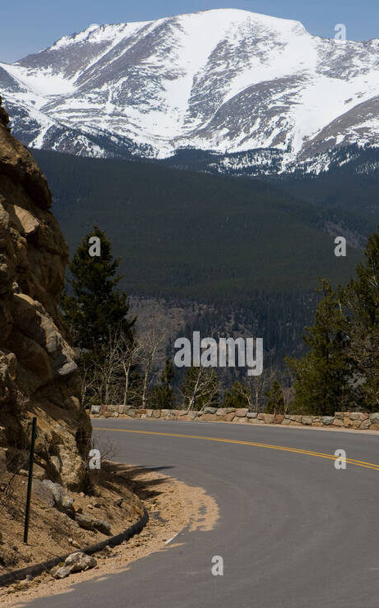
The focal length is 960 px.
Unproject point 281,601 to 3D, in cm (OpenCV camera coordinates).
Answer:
(104, 336, 1060)

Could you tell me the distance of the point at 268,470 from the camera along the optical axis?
78.7ft

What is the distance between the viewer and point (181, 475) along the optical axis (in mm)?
23742

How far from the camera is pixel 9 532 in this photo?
13.3 m

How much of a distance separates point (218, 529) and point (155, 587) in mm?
4497

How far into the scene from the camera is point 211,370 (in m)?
70.0

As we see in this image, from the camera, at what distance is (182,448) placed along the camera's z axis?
29.7 meters

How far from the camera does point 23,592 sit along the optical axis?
11.8 meters

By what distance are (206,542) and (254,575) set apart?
9.37 ft

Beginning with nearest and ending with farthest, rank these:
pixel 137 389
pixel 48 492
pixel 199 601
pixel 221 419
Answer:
pixel 199 601, pixel 48 492, pixel 221 419, pixel 137 389

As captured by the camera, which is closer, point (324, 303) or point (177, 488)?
point (177, 488)

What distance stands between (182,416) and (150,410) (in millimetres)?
2013

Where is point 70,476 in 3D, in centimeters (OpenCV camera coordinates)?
(-201, 292, 1612)

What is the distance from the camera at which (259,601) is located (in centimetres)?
1058

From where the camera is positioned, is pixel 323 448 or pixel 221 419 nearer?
pixel 323 448

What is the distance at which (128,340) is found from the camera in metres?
63.9

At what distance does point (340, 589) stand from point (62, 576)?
149 inches

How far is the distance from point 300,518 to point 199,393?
50281mm

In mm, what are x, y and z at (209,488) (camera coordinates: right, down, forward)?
(438, 4153, 21315)

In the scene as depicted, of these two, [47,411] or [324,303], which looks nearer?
[47,411]

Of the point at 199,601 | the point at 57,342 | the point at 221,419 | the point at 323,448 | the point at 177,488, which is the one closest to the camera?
the point at 199,601

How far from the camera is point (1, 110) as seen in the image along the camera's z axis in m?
19.3

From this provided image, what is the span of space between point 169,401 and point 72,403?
61.8 metres
